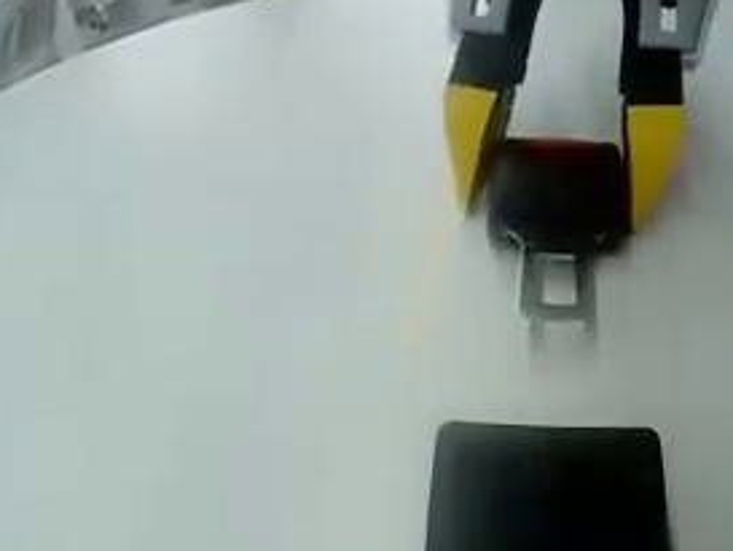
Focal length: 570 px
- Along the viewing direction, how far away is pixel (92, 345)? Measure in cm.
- roughly 21.8 centimeters
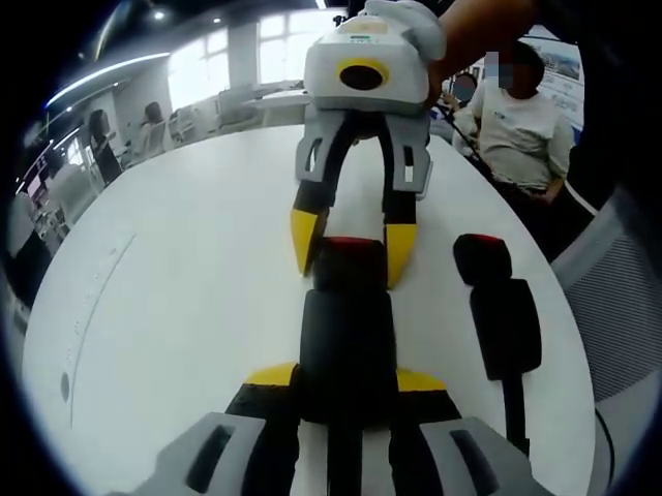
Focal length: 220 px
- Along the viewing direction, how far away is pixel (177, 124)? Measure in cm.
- roughly 259.7 centimeters
